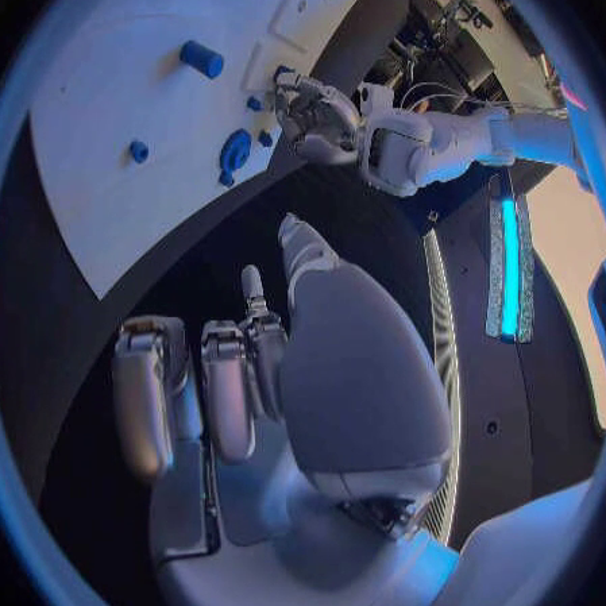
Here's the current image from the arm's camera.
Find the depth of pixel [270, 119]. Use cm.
25.3 cm

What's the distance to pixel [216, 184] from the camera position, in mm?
253 mm

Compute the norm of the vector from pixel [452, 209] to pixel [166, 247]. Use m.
3.188 m

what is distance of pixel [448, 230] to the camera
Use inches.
77.4 in

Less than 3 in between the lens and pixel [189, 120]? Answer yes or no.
no

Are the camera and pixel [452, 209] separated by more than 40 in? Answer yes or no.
yes

